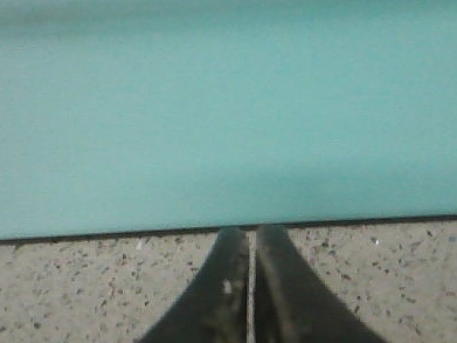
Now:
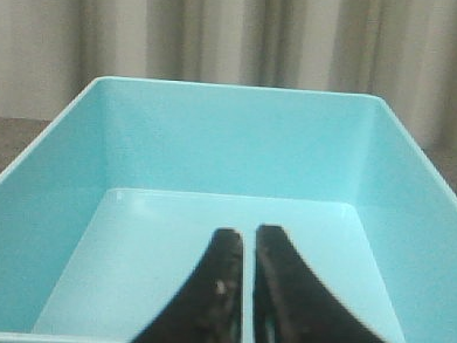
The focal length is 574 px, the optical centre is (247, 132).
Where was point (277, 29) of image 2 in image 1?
out of view
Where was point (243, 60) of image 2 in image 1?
out of view
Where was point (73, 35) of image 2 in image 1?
out of view
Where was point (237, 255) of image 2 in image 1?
on the gripper
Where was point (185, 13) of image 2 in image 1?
out of view
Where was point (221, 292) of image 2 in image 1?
on the gripper
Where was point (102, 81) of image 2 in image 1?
out of view
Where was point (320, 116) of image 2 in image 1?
out of view
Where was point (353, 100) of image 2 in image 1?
out of view
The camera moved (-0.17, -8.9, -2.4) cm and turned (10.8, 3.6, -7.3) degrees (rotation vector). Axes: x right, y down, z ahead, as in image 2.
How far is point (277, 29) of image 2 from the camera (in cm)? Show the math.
Same point in image 1: out of view, so can't triangulate
Depth ≈ 64.9 cm
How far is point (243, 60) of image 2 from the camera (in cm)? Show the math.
Same point in image 1: out of view, so can't triangulate
Depth ≈ 63.0 cm
